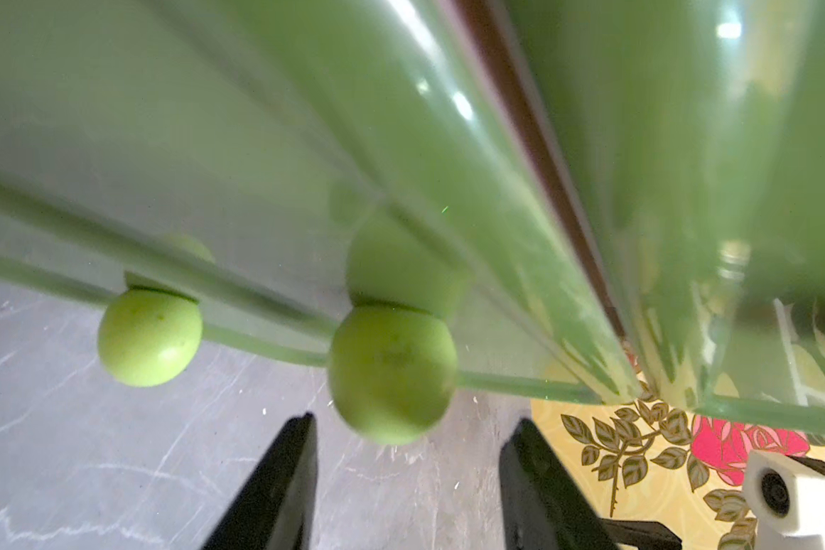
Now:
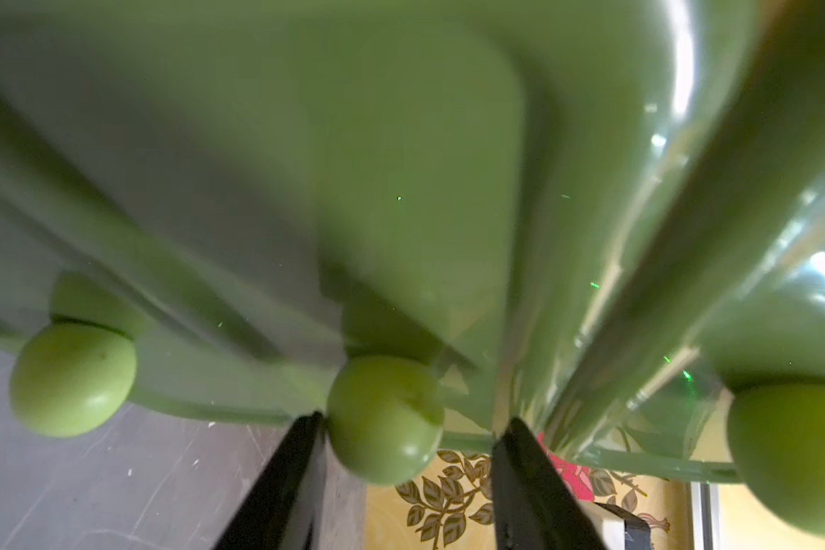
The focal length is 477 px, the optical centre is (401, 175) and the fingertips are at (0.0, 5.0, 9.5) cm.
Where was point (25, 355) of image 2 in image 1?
[105, 319]
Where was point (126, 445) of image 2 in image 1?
[256, 389]
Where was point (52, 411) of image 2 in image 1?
[130, 364]
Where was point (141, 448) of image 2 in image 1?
[272, 391]
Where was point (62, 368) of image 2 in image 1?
[127, 329]
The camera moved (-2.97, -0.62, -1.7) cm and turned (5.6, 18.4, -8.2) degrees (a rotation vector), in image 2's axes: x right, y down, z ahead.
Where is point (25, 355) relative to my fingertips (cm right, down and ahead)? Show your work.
In image 1: (105, 319)
Lens distortion: small
Without the rotation = (105, 319) rotated by (-5.6, -18.4, 8.2) degrees = (-224, 357)
Shift in x = -224 - 25 = -249 px
Pixels from centre = -224 - 401 = -625 px
Depth = (focal length * move right - pixels from centre * move ahead) / shift = (477 * (-2.97) - (-625) * (-1.7)) / (-249) = (-1416.69 - 1062.5) / (-249) = -2479.19 / (-249) = 10.0 cm
Right of the camera: about -7.9 cm
Down from the camera: about 3.5 cm
Offset = (right, down, depth) - fingertips = (-7.9, 3.5, 10.0) - (0.0, 5.0, 9.5) = (-7.9, -1.5, 0.5) cm
Between the fingers? no
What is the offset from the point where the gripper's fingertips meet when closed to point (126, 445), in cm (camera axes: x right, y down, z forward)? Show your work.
In image 1: (256, 389)
Lens distortion: small
Without the rotation = (256, 389) rotated by (-5.6, -18.4, 8.2) degrees = (5, 455)
Shift in x = 5 - 126 = -121 px
Pixels from centre = 5 - 401 = -396 px
Depth = (focal length * move right - pixels from centre * move ahead) / shift = (477 * (-2.97) - (-396) * (-1.7)) / (-121) = (-1416.69 - 673.2) / (-121) = -2089.89 / (-121) = 17.3 cm
Right of the camera: about -10.0 cm
Down from the camera: about 9.2 cm
Offset = (right, down, depth) - fingertips = (-10.0, 9.2, 17.3) - (0.0, 5.0, 9.5) = (-10.0, 4.2, 7.8) cm
Between the fingers? no
